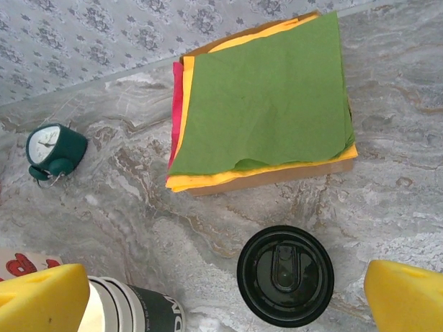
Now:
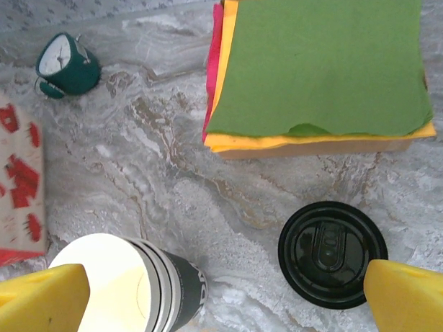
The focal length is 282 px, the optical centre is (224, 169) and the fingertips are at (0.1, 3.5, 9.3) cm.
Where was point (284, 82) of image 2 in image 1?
[234, 123]
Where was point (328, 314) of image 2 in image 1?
out of view
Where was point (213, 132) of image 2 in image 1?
[174, 174]
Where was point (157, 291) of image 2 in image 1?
[115, 324]
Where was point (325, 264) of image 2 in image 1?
[283, 285]
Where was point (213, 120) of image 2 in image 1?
[175, 163]
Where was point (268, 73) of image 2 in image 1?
[220, 116]
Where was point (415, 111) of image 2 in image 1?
[339, 136]
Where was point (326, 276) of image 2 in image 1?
[286, 296]
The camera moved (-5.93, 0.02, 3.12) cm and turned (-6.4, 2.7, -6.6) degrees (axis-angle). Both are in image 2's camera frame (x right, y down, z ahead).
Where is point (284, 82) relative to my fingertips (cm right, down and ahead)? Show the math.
Same point in image 1: (234, 123)
Lens distortion: small
Without the rotation = (234, 123) rotated by (6.4, -2.7, 6.6) degrees = (228, 91)
Disparity in x = 228 - 284 = -56 px
Pixels from centre = 228 - 224 = 4 px
Depth = (focal length × move right - pixels from centre × move ahead) / disparity = (282 × (-5.93) - 4 × 3.12) / (-56) = (-1672.26 - 12.48) / (-56) = -1684.74 / (-56) = 30.1 cm
Right of the camera = (x - centre x) × depth / focal length = (284 - 224) × 30.1 / 282 = 6.4 cm
Down from the camera = (y - centre y) × depth / focal length = (82 - 169) × 30.1 / 282 = -9.3 cm
From the fingertips = (right, down, depth) - fingertips = (6.4, -9.3, 30.1) - (0.1, 3.5, 9.3) = (6.3, -12.8, 20.8) cm
Would closing now pinch that exact spot? no
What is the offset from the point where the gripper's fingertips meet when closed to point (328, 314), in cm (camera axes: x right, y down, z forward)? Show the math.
Same point in image 1: out of view, so can't triangulate
Estimated depth ≈ 26.4 cm
Right of the camera = (x - centre x) × depth / focal length = (328 - 224) × 26.4 / 282 = 9.7 cm
Down from the camera = (y - centre y) × depth / focal length = (314 - 169) × 26.4 / 282 = 13.6 cm
From the fingertips = (right, down, depth) - fingertips = (9.7, 13.6, 26.4) - (0.1, 3.5, 9.3) = (9.6, 10.1, 17.1) cm
Would closing now pinch that exact spot? no
